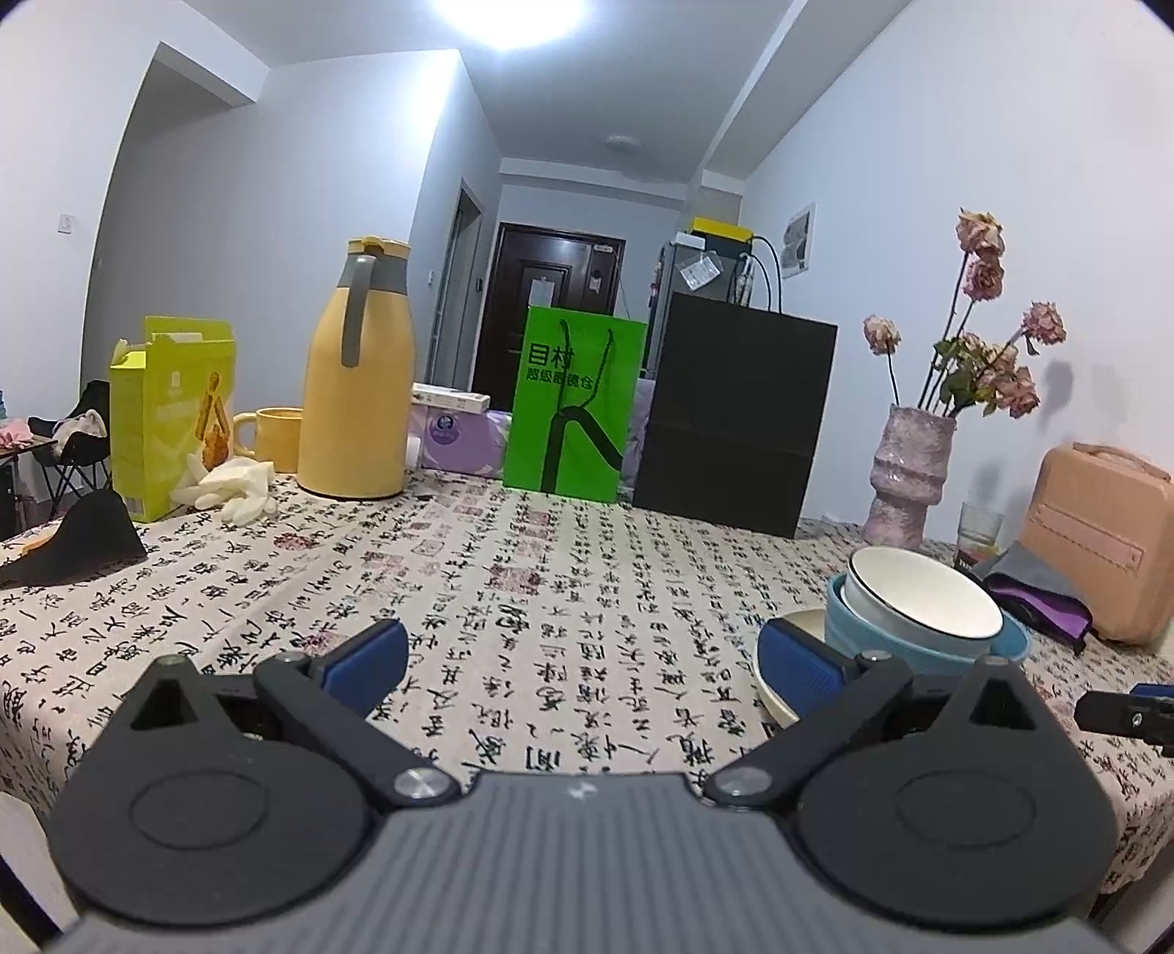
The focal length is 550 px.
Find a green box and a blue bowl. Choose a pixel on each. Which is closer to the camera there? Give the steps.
Green box: pixel (572, 402), depth: about 82.5 cm
Blue bowl: pixel (845, 630), depth: about 29.8 cm
Comparison: 29.8 < 82.5
Closer: blue bowl
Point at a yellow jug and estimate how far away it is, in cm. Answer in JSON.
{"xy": [360, 365], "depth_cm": 60.2}
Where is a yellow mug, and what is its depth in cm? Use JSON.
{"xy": [279, 425], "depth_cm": 68.5}
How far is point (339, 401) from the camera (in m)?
0.608
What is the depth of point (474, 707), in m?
0.307
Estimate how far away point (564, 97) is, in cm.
318.8
